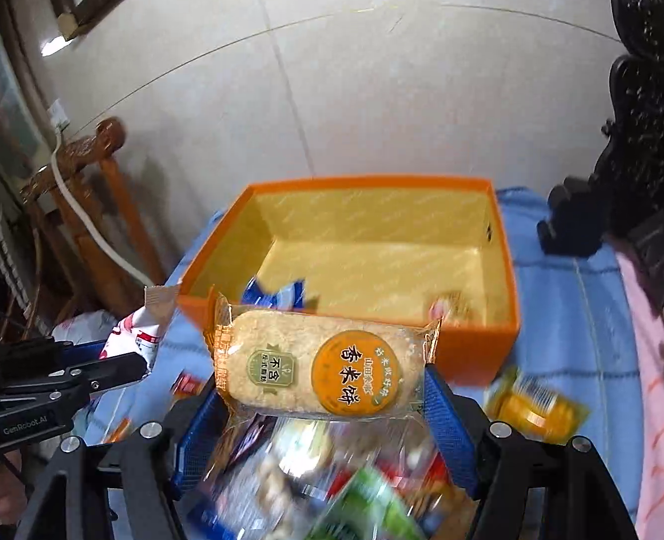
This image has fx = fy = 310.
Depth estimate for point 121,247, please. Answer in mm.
788 millimeters
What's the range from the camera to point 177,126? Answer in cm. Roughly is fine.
49 centimeters
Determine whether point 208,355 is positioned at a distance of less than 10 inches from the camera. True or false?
false
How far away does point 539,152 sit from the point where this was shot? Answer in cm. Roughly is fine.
36 centimeters
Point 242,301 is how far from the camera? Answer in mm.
418 millimeters
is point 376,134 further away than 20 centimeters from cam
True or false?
true
